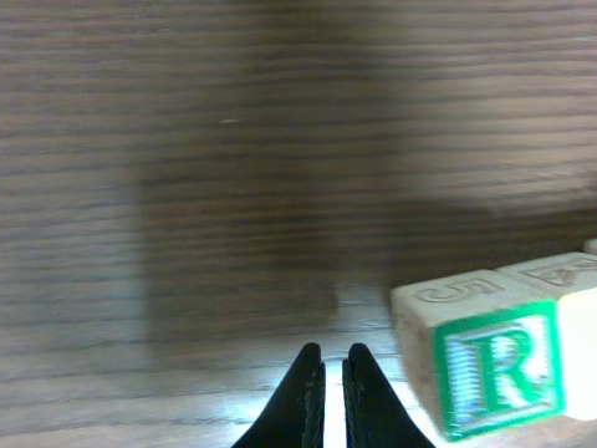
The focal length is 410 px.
- depth to the spot at (177,107): 0.106 m
- the spot at (34,218) camera distance: 0.107 m
- depth reading for the spot at (148,183): 0.107 m
- the spot at (177,107) to the spot at (34,218) straight line: 0.045 m
- depth at the spot at (307,220): 0.109 m
- camera range to the spot at (424,67): 0.107 m
- the spot at (131,225) depth (from camera): 0.108 m
